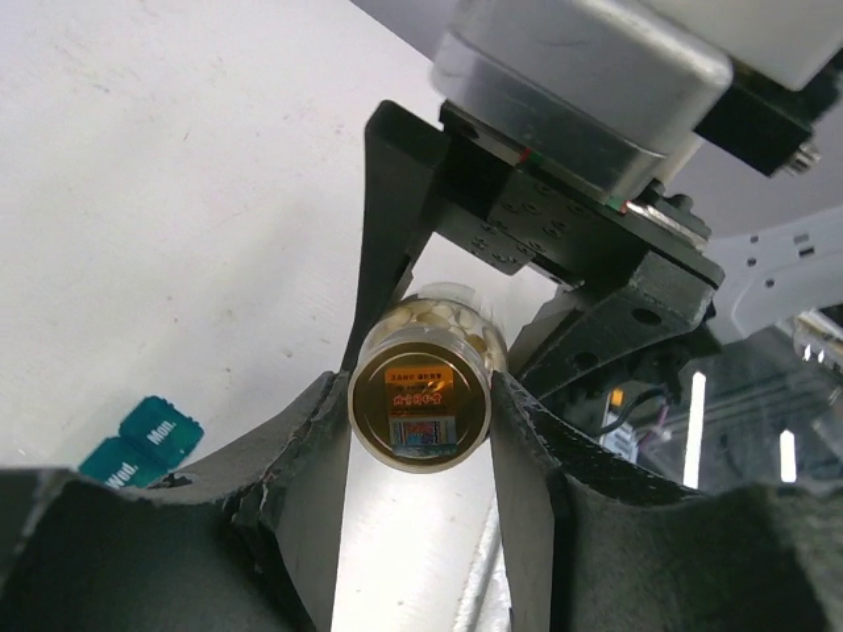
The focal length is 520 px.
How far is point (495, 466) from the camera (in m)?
0.138
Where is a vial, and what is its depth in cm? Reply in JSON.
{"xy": [419, 400], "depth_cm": 14.1}
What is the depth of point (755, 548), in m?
0.035
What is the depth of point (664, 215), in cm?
13.5
